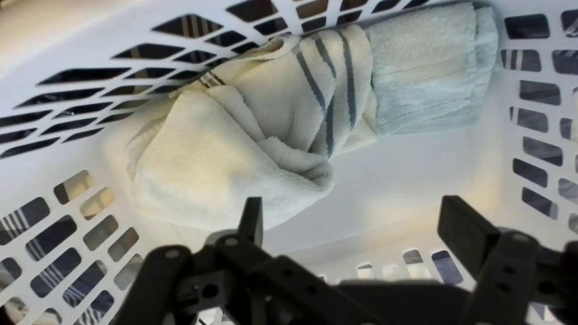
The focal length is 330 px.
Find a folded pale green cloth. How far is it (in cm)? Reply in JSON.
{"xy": [424, 72], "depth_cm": 34.8}
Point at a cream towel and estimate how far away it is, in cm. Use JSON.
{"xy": [193, 163], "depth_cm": 31.4}
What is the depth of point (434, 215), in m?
0.44
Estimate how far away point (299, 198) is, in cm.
30.2
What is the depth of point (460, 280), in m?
0.42
